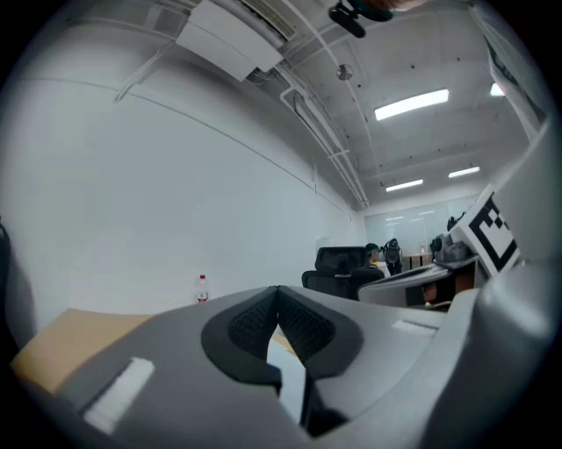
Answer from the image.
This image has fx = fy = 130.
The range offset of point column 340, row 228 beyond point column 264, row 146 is one hundred fifty-eight centimetres.
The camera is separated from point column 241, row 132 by one hundred seventeen centimetres.
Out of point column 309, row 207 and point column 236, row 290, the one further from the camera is point column 309, row 207.
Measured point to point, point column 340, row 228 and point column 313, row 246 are one hundred forty-eight centimetres apart.
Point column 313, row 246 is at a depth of one hundred eighty-seven centimetres.
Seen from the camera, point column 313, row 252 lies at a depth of one hundred eighty-four centimetres.
